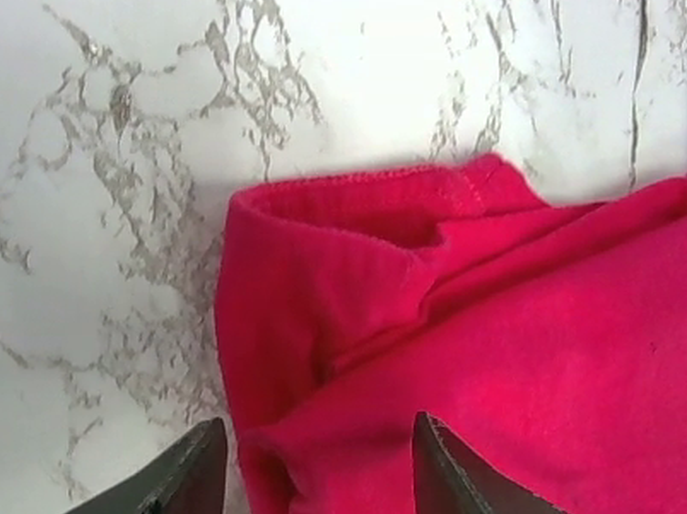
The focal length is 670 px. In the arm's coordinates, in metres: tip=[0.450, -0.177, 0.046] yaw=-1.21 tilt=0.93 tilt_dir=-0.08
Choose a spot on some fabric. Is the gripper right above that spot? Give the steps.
Fabric: at (600, 345)
Where the gripper would land: (316, 436)
Error right in the picture ~ 0.100 m
Error up in the picture ~ 0.017 m
Picture right, in the arm's axes = (cos(yaw), sin(yaw)) = (cos(-1.21), sin(-1.21)) = (0.353, -0.936)
Picture up, in the arm's axes = (-sin(yaw), cos(yaw)) = (0.936, 0.353)
Move = error right * picture right + error up * picture up = 0.100 * (0.353, -0.936) + 0.017 * (0.936, 0.353) = (0.051, -0.088) m
New position = tip + move = (0.450, -0.177) + (0.051, -0.088) = (0.501, -0.265) m
Length of the move = sqrt(0.051**2 + (-0.088)**2) = 0.102 m
Lined up (within 0.02 m)? 0.102 >= 0.02, so no
